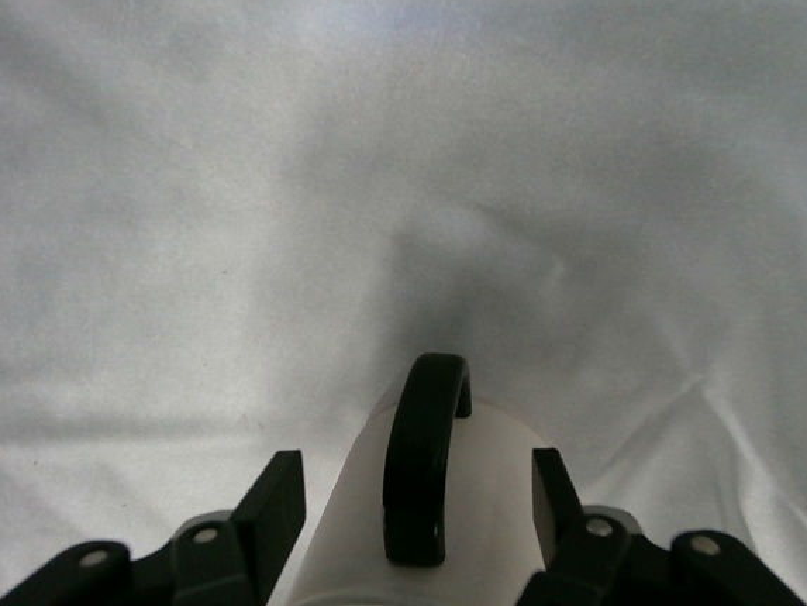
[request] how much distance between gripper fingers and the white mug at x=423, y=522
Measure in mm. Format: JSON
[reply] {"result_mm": 38}
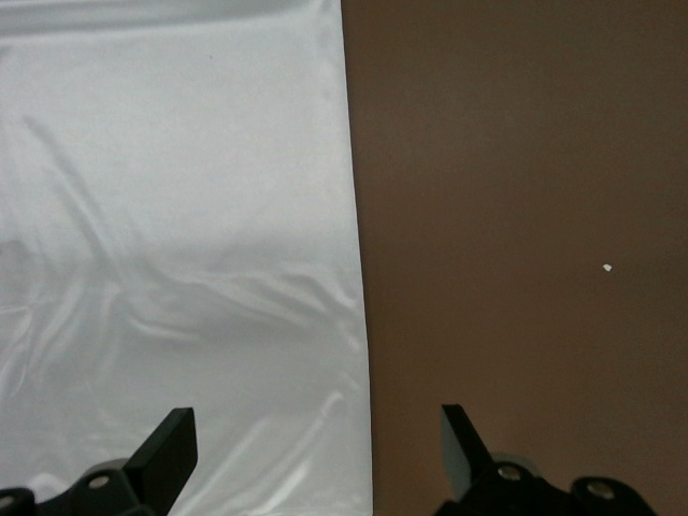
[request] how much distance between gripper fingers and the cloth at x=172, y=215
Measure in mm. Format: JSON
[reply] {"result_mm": 398}
